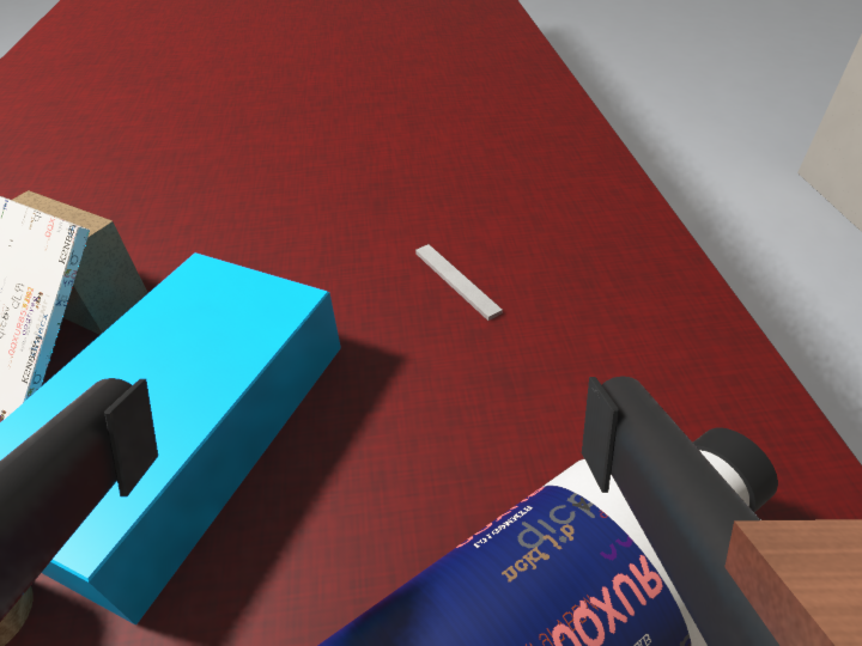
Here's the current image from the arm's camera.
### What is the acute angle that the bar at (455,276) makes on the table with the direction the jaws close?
57°

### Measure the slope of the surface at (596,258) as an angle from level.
0°

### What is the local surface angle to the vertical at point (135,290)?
0°

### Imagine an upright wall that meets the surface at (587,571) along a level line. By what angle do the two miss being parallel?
84°

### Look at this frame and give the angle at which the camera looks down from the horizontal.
45°

